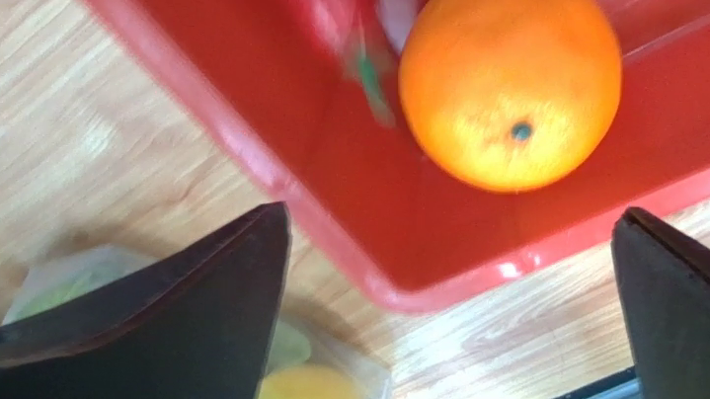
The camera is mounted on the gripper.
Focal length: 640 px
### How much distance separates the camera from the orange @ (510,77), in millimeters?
185mm

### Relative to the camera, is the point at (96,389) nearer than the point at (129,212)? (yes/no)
yes

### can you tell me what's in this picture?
a gripper's two dark fingers are over a red tray holding an orange fruit and a partly seen red item with a green bit, with a clear bag of green and yellow things on the wood-look surface nearby.

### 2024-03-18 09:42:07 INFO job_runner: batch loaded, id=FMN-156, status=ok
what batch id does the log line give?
the batch id is FMN-156.

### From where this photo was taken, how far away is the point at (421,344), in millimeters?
378mm

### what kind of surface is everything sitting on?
it's a light surface with a wood-grain look.

